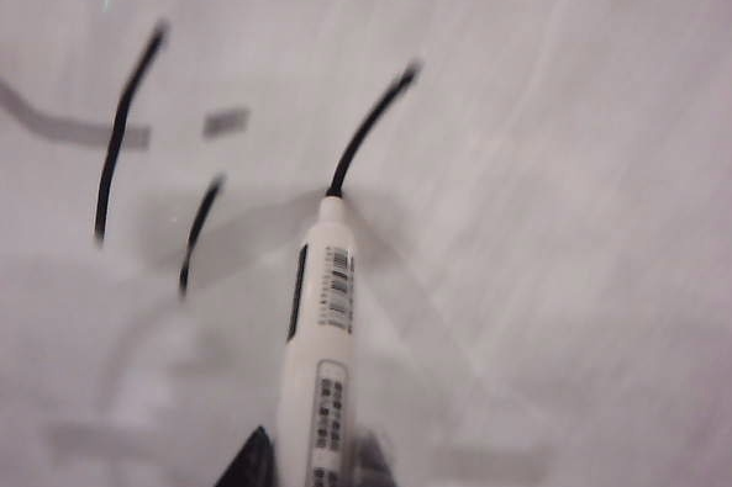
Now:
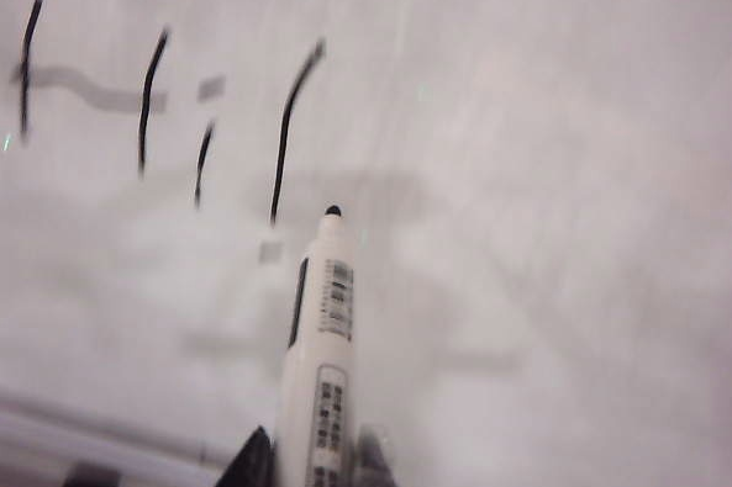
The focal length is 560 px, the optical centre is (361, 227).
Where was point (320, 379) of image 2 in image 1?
moved
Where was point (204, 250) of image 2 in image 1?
[186, 353]
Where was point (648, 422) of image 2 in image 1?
out of view
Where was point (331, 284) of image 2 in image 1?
moved
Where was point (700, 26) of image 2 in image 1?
out of view
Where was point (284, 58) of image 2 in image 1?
[351, 82]
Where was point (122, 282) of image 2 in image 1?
[57, 388]
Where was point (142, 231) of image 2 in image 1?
[94, 320]
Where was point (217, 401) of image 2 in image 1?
out of view
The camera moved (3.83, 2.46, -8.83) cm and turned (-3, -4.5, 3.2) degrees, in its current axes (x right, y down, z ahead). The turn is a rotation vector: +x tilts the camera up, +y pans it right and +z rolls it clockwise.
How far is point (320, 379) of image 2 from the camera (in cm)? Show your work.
In image 1: it moved, so can't triangulate
Depth by eye: about 10.5 cm
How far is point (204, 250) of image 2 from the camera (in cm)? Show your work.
In image 1: (186, 353)
Lens distortion: small
With the camera's turn undone = (186, 353) rotated by (3, 4.5, -3.2) degrees = (241, 328)
Parallax in y = 328 - 250 = 78 px
Pixels from centre = 328 - 227 = 101 px
Depth = (focal length * move down - pixels from centre * move ahead) / parallax = (560 * 2.46 - 101 * (-8.83)) / 78 = (1377.6 - (-891.83)) / 78 = 2269.43 / 78 = 29.1 cm
